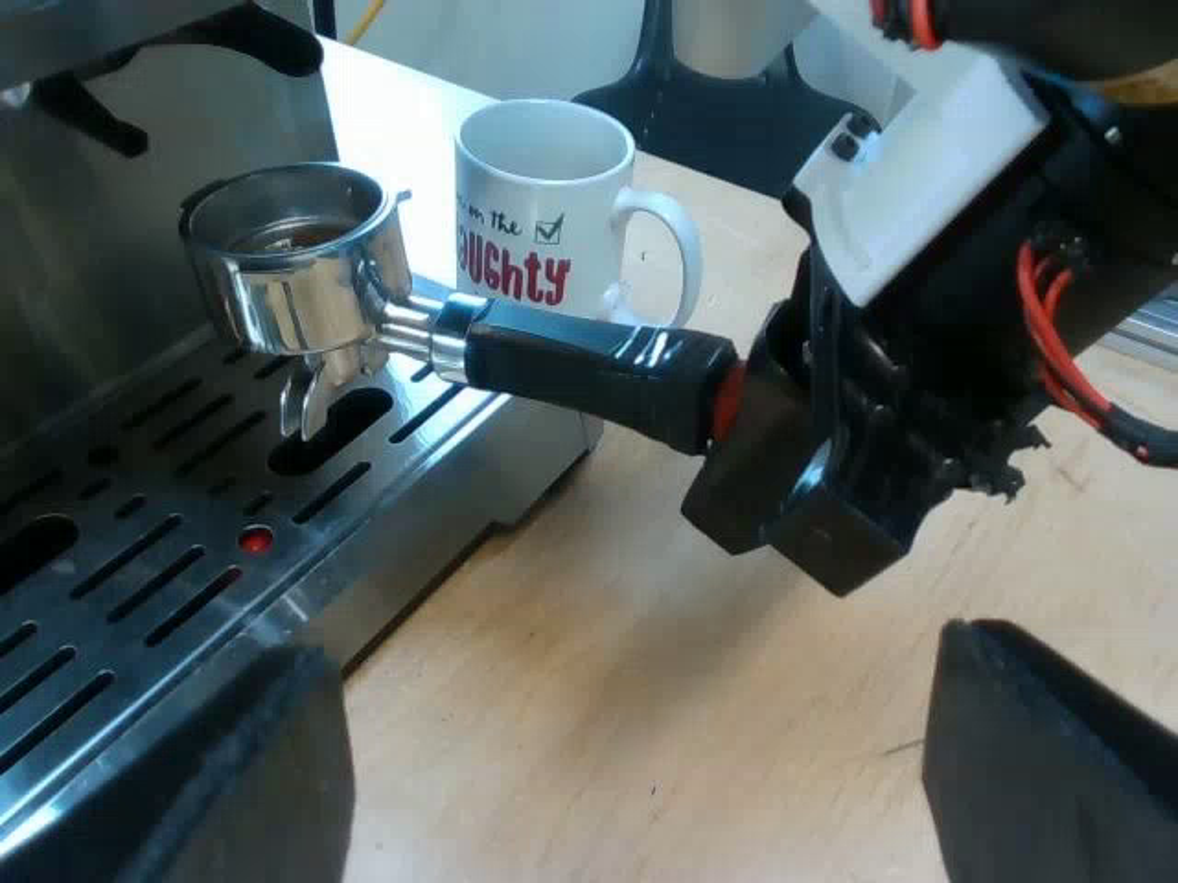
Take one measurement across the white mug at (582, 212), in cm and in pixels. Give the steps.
Real span ≈ 10.2 cm
Edge pixels: (457, 212), (685, 212)
Span in pixels = 685 - 457 = 228 px
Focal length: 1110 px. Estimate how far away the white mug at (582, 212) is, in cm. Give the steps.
Distance = focal length * real span / span in pixels = 1110 * 10.2 / 228 = 49.7 cm
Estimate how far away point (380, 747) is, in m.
0.369
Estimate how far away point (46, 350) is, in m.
0.372
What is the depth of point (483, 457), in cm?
40.5
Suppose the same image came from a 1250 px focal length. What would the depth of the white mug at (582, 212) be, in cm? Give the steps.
Distance = focal length * real span / span in pixels = 1250 * 10.2 / 228 = 55.9 cm
